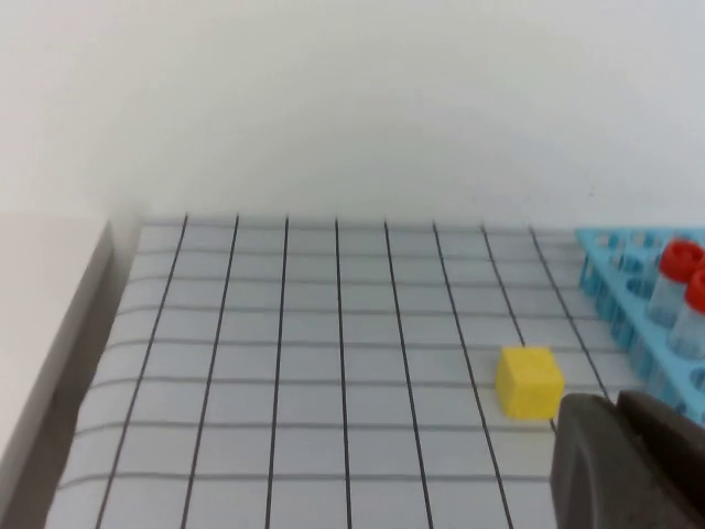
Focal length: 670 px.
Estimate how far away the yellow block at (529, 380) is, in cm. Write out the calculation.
True size ≈ 5.4 cm
Opposite edges: (529, 347), (529, 419)
Size in the image = 419 − 347 = 72 px
Distance = focal length × true size ÷ size in the image = 670 × 5.4 ÷ 72 = 50.3 cm
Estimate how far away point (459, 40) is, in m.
0.624
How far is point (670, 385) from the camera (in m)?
0.509
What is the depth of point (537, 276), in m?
0.673
